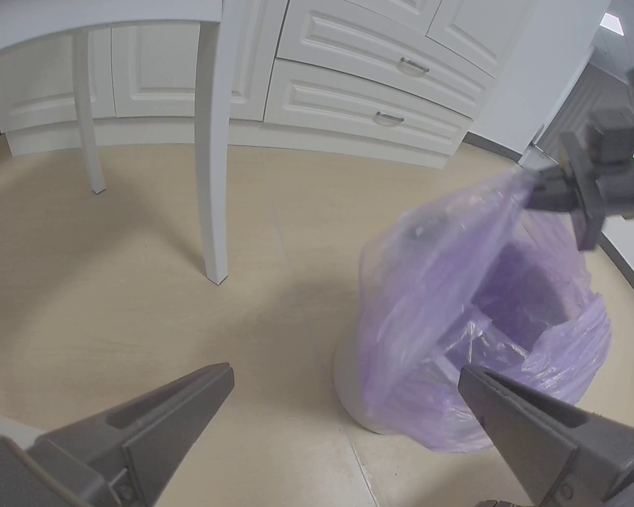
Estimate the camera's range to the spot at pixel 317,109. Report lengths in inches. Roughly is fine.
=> Around 26 inches
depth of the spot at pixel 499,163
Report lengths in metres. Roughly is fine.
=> Around 1.55 metres
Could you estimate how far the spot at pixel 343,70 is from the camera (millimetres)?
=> Around 579 millimetres
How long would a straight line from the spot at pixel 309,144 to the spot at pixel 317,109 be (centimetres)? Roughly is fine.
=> Around 12 centimetres
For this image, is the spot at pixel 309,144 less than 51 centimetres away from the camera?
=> No
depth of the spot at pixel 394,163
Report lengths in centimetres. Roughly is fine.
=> Around 89 centimetres
